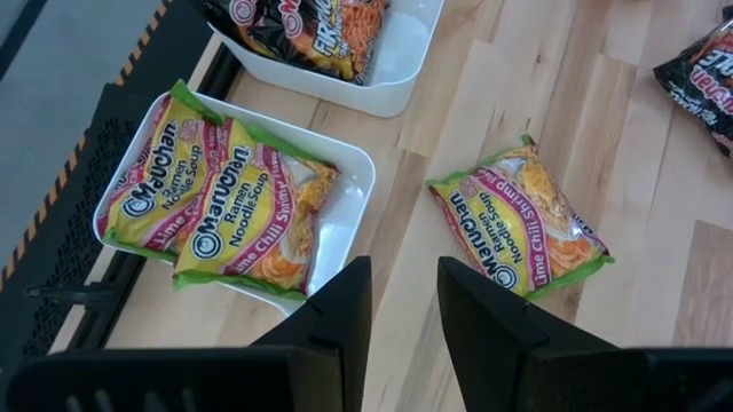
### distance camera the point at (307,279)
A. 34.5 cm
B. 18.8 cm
A

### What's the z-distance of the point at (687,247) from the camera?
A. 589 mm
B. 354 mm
B

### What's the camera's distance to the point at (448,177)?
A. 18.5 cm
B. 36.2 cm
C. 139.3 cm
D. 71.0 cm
B

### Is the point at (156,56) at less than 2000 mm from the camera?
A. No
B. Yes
B

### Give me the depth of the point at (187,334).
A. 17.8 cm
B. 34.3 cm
B

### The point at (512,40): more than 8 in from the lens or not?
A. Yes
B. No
A

